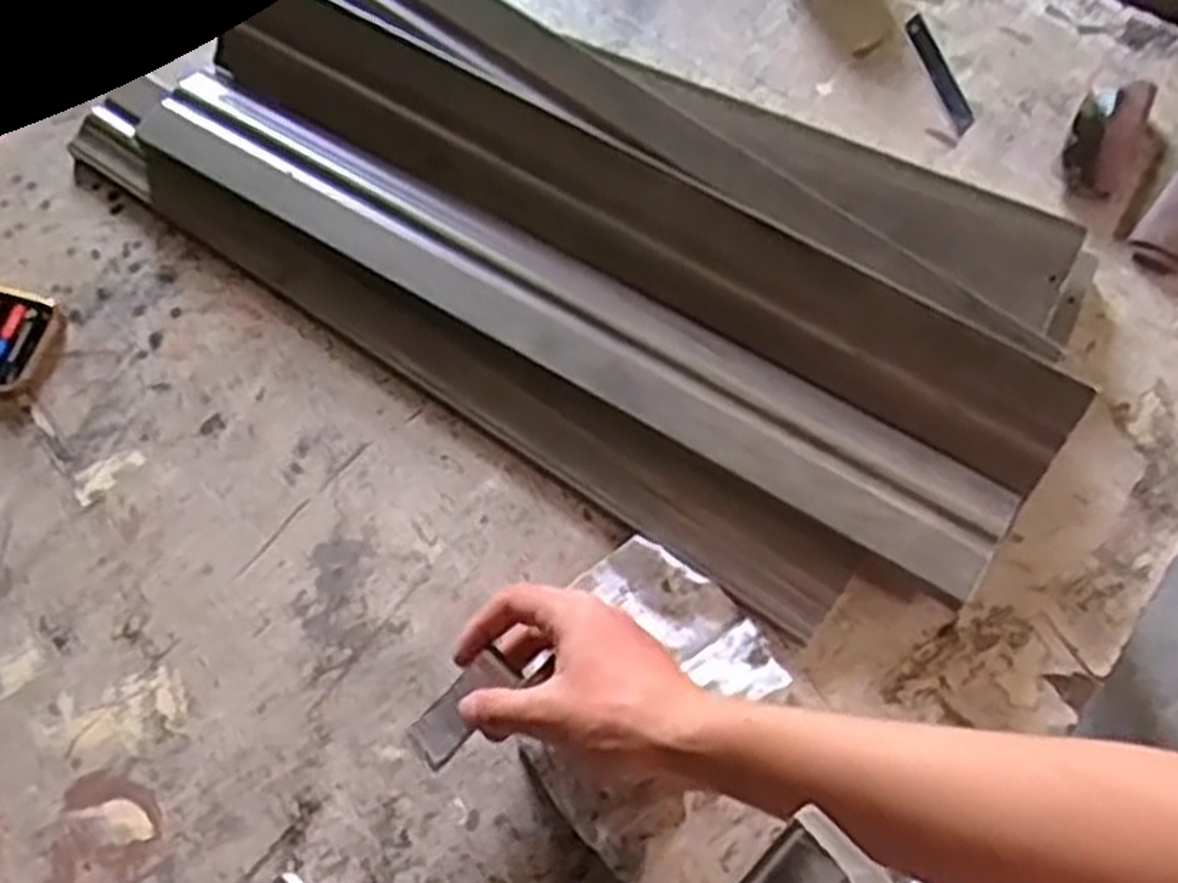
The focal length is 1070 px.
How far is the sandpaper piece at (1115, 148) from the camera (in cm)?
69.0
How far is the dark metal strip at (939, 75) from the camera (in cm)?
73.8
